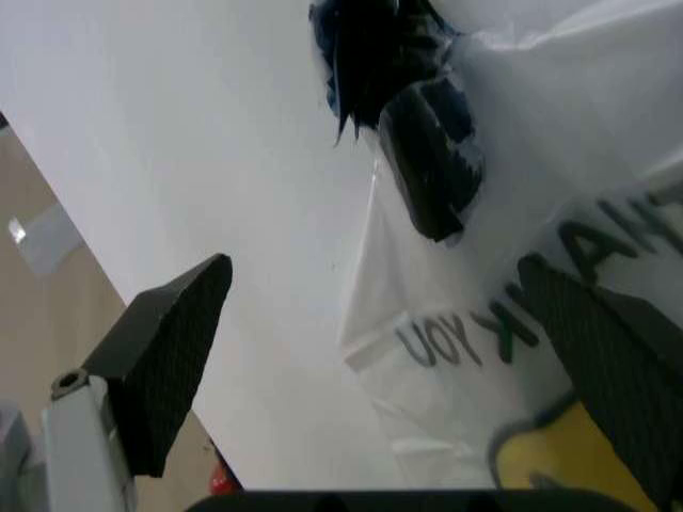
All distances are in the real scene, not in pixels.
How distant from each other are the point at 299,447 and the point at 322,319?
22.0 cm

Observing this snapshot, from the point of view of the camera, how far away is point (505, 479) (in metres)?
0.205

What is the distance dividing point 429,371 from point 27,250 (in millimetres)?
2215

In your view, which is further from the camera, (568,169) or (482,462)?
(482,462)

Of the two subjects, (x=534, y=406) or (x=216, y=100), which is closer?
(x=534, y=406)

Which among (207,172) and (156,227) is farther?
(156,227)

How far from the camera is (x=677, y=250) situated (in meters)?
0.122

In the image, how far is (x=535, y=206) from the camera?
5.97 inches

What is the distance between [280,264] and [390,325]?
5.20 inches

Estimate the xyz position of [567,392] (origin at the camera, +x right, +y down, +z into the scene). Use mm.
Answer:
(110, 48, 164)

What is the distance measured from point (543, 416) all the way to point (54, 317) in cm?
218.4

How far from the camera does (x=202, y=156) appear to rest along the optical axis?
0.344 meters

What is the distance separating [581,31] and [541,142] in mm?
33

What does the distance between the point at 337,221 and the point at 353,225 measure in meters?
0.014

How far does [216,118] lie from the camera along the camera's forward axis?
305mm

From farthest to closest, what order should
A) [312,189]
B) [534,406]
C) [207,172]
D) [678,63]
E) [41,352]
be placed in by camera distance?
[41,352] → [207,172] → [312,189] → [534,406] → [678,63]

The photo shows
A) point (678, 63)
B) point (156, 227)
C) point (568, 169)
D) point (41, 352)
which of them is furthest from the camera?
point (41, 352)

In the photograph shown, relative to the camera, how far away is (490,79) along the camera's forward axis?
146 millimetres

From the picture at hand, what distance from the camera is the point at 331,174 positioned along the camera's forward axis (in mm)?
243

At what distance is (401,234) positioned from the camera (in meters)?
0.197

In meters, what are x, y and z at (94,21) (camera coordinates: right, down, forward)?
(-0.266, -0.194, 0.375)

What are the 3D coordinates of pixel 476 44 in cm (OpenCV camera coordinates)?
(5.9, -6.9, 14.7)

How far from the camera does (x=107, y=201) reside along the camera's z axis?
23.10 inches
